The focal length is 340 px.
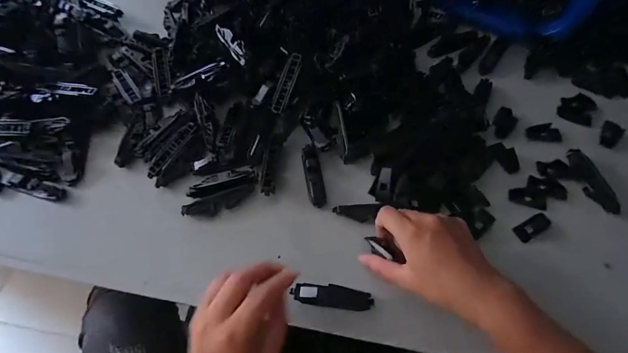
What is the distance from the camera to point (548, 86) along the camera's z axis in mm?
477

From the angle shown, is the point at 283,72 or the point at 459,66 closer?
the point at 283,72

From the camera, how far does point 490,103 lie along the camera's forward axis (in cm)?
45.4

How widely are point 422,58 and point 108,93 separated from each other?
418 mm

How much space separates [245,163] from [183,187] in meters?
0.076

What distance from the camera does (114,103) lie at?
0.435 m

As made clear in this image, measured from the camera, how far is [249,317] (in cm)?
25.8

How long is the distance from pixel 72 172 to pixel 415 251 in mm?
397

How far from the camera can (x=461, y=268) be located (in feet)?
0.944

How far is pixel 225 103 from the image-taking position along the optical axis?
42.1cm

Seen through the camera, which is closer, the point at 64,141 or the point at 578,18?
the point at 64,141

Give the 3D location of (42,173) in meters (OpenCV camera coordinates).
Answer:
(-0.315, -0.004, 0.400)

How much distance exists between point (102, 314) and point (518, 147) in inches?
20.52

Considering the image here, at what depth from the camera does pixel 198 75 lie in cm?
43.2

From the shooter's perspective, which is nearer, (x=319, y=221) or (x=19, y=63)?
(x=319, y=221)

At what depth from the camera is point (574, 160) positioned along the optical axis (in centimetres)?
40.8

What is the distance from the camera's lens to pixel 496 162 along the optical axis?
0.413 m

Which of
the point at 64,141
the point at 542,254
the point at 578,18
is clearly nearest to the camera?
the point at 542,254

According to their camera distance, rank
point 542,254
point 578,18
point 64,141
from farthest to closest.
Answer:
point 578,18, point 64,141, point 542,254

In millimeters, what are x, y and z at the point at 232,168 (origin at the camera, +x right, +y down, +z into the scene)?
(-97, -9, 406)

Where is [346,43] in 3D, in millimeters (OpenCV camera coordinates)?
(43, -179, 462)

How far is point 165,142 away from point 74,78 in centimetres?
15.6

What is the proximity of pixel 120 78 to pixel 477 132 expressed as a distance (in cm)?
46.6
